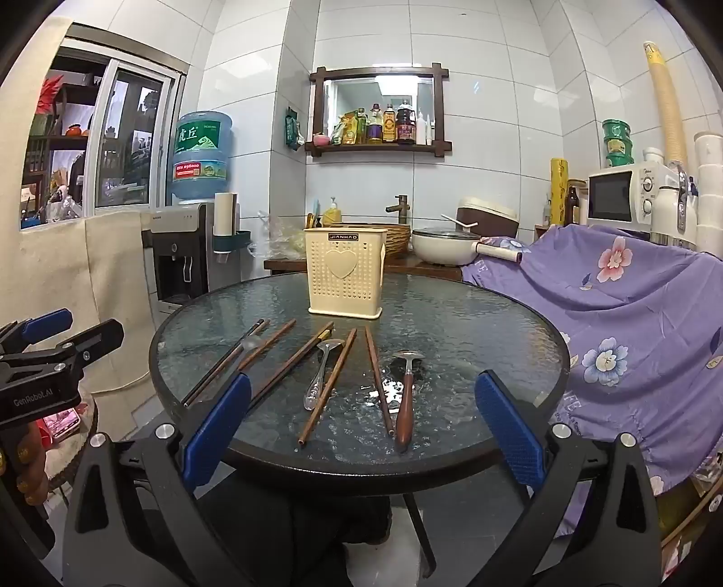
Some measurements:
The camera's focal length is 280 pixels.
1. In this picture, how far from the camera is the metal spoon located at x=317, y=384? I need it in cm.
Somewhere near 28.7 cm.
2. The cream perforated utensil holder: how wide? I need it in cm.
Roughly 13.6 cm.
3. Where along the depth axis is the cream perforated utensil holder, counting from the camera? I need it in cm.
47.4 cm from the camera.
